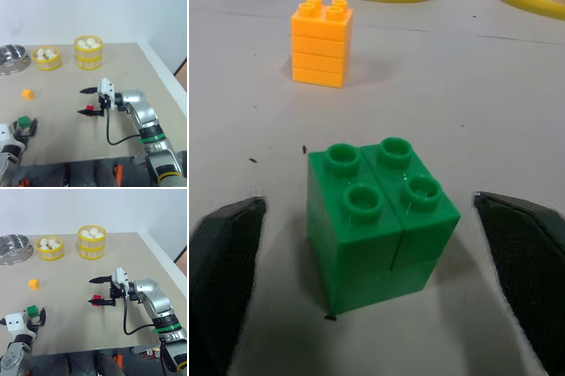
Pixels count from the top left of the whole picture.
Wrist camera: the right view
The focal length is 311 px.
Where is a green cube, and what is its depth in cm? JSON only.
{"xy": [379, 222], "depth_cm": 8.1}
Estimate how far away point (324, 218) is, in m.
0.088
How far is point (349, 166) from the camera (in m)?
0.089
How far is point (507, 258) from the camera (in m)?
0.083
